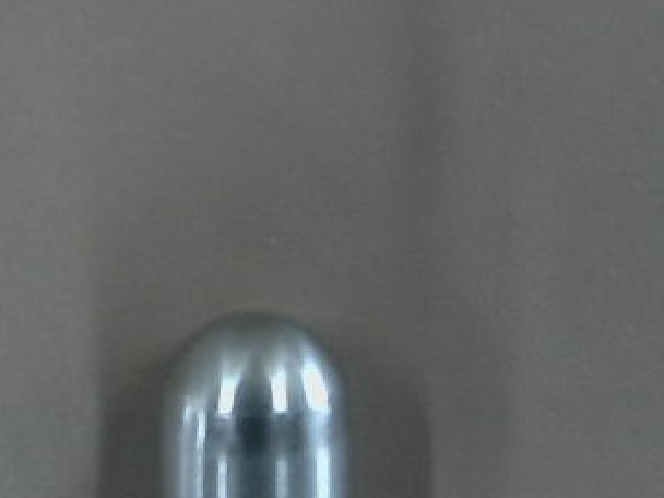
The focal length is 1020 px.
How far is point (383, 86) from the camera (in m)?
0.137
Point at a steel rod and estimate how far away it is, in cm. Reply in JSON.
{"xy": [254, 479], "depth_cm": 13.0}
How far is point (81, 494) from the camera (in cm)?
14.8
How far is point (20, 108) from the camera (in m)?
0.139
